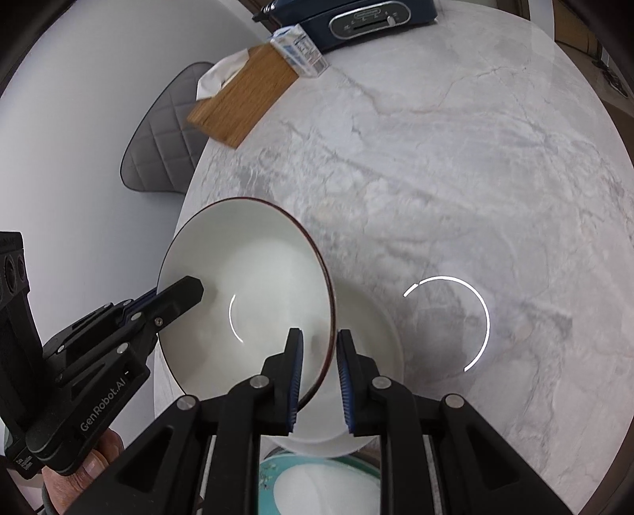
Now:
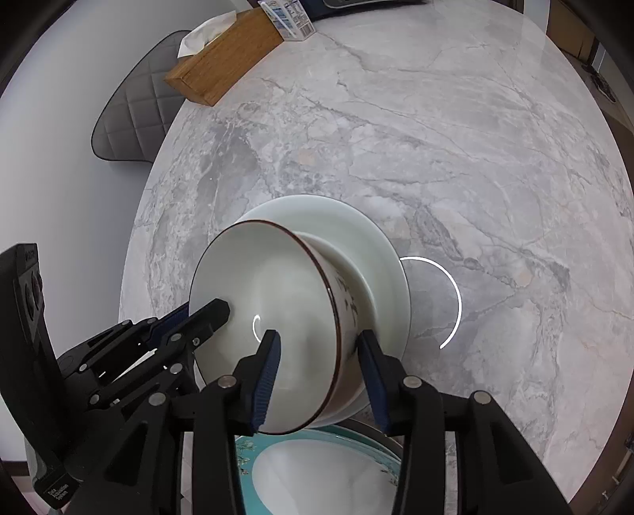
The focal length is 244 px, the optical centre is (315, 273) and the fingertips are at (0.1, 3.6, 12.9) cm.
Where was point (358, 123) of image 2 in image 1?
[372, 176]
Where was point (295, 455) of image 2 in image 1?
[314, 479]
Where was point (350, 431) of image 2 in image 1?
[361, 463]
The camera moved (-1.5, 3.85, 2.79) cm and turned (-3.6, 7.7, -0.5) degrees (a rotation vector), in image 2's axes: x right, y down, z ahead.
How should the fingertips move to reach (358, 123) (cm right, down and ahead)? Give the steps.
Same point in image 1: (372, 176)
Lens distortion: too large to triangulate
Depth by eye ≈ 22.2 cm
Right of the camera ≈ 4.5 cm
Down from the camera ≈ -16.1 cm
From the fingertips = (right, down, depth) - fingertips = (4.5, -16.1, 22.2) - (0.1, 3.6, 12.9) = (4.4, -19.7, 9.3) cm
Would closing now pinch that exact spot? no
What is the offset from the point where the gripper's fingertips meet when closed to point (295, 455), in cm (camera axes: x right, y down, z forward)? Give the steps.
Same point in image 1: (314, 479)
Lens distortion: too large to triangulate
Depth by eye ≈ 19.0 cm
Right of the camera ≈ -2.0 cm
Down from the camera ≈ 18.0 cm
From the fingertips = (right, down, depth) - fingertips = (-2.0, 18.0, 19.0) - (0.1, 3.6, 12.9) = (-2.1, 14.4, 6.1) cm
Would closing now pinch that exact spot? no
